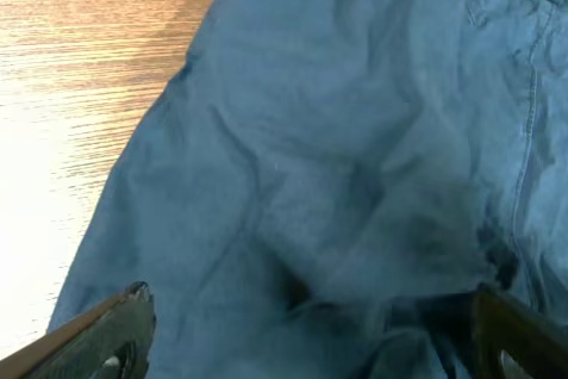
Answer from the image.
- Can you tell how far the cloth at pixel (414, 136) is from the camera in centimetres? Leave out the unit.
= 23
